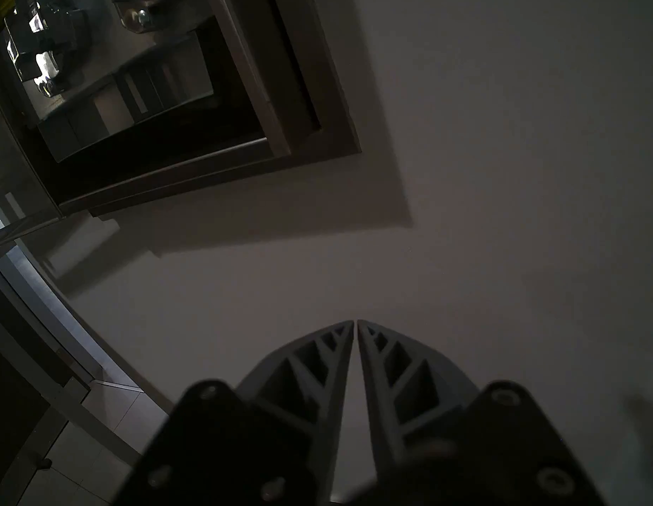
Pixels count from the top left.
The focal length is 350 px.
Compute the depth of the point at (230, 342) in camera coordinates. In centimetres, please. Number only.
47.9
From where this photo was taken, how far away is the point at (71, 357)? In centimetres, please. Number only.
178.3
The point at (311, 283) — depth? In centimetres, please. Number only.
35.6
Check which of the point at (612, 375) and the point at (262, 49) is farther from the camera.
point at (612, 375)
